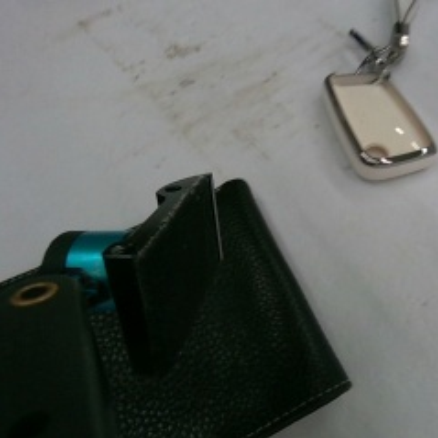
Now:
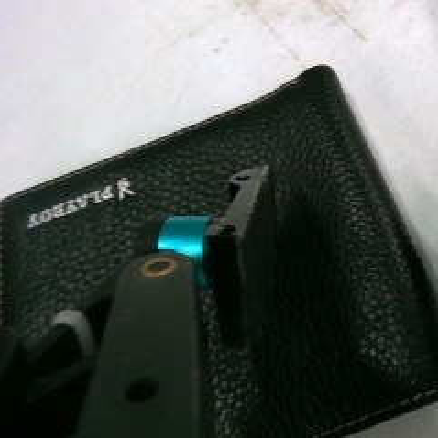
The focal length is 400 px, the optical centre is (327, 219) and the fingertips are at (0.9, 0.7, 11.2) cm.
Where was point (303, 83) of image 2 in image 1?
[224, 190]
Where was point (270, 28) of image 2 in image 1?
[199, 150]
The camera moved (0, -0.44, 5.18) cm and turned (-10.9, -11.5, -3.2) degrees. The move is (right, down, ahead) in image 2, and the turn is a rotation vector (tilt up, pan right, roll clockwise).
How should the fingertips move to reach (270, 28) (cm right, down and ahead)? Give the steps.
Same point in image 1: (199, 150)
Lens distortion: small
Without the rotation = (199, 150) rotated by (10.9, 11.5, 3.2) degrees = (285, 68)
Shift in y = 68 - 28 = 40 px
Pixels from centre = 68 - 219 = -151 px
Depth = (focal length · move down - pixels from centre · move ahead) / shift = (400 · (-0.44) - (-151) · 5.18) / 40 = (-176 - (-782.18)) / 40 = 606.18 / 40 = 15.2 cm
Right of the camera = (x - centre x) · depth / focal length = (270 - 327) · 15.2 / 400 = -2.2 cm
Down from the camera = (y - centre y) · depth / focal length = (28 - 219) · 15.2 / 400 = -7.3 cm
Offset = (right, down, depth) - fingertips = (-2.2, -7.3, 15.2) - (0.9, 0.7, 11.2) = (-3.1, -8.0, 4.0) cm
Would the fingertips close on that exact spot? no
